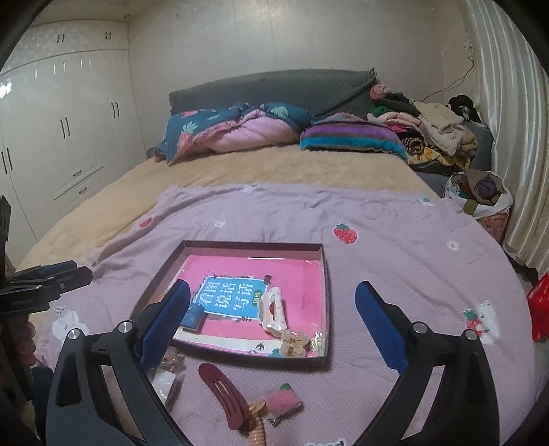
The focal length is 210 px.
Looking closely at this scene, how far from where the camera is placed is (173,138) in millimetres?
1232

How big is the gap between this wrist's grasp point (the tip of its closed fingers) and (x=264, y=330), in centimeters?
19.9

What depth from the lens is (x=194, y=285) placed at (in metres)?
0.37

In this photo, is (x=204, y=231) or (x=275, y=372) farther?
(x=204, y=231)

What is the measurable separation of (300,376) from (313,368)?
0.065 feet

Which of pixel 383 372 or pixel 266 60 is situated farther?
pixel 266 60

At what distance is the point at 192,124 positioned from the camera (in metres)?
1.19

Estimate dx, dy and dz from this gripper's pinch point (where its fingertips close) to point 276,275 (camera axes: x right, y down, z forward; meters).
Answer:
(0.005, 0.056, 0.256)

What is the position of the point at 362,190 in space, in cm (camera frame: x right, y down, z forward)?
(30.2, -11.9, 66.0)

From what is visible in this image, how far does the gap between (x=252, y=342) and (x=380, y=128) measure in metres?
1.25

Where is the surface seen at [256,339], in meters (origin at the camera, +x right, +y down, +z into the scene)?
(-0.024, 0.166, 0.275)

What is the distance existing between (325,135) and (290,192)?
2.071ft

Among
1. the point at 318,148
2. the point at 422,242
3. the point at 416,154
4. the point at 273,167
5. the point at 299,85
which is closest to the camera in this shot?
the point at 422,242

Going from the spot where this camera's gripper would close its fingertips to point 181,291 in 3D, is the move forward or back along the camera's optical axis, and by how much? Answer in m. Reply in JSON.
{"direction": "back", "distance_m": 0.027}

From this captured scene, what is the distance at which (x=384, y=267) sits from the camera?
0.35m

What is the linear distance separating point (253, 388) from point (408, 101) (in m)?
2.15

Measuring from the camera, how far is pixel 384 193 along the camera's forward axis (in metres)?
0.61

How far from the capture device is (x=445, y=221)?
17.37 inches

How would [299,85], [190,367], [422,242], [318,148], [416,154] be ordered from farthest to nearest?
[299,85] > [416,154] > [318,148] > [422,242] > [190,367]

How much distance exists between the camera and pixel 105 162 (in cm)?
182.6

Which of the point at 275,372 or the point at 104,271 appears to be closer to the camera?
the point at 275,372

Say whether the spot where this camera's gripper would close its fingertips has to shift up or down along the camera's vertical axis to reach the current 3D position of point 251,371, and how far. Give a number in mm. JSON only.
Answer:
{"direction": "down", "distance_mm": 157}

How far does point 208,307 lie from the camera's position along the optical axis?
0.33 metres

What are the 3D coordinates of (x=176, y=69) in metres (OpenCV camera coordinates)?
(-1.142, -1.851, 1.797)

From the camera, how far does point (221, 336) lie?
280 mm

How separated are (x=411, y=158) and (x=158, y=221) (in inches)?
62.24

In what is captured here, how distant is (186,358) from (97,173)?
252.3 centimetres
